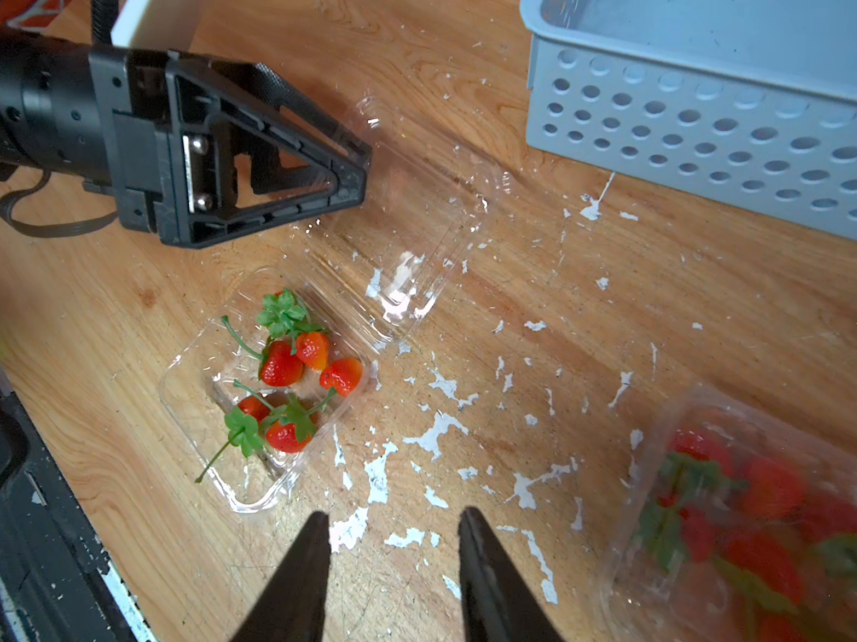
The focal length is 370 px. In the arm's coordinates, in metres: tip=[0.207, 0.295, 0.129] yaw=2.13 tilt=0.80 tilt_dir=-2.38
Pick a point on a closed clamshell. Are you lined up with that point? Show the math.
Closed clamshell: pixel (769, 512)
Going straight down, the gripper lands at: (441, 490)
Gap right in the image ≈ 0.153 m
Gap up in the image ≈ -0.005 m
Image right, in the arm's axes = (cos(yaw), sin(yaw)) = (cos(2.13), sin(2.13)) = (-0.531, 0.848)
Image up, in the arm's axes = (-sin(yaw), cos(yaw)) = (-0.848, -0.531)
Move = gap right × image right + gap up × image up = 0.153 × (-0.531, 0.848) + (-0.005) × (-0.848, -0.531) = (-0.077, 0.132) m
Target = tip + move = (0.207, 0.295) + (-0.077, 0.132) = (0.130, 0.427) m
Distance to move = √((-0.077)² + 0.132²) = 0.153 m
Lined up (within 0.02 m)? 0.153 ≥ 0.02, so no
